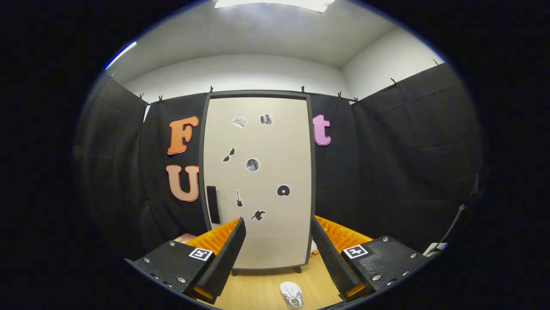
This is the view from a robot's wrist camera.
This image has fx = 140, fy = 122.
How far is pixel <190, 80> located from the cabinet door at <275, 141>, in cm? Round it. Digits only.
173

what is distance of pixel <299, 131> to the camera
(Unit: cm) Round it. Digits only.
46

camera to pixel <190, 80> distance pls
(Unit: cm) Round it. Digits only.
123

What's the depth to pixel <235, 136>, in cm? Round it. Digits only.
42

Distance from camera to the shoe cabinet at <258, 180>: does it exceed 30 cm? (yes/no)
Yes.

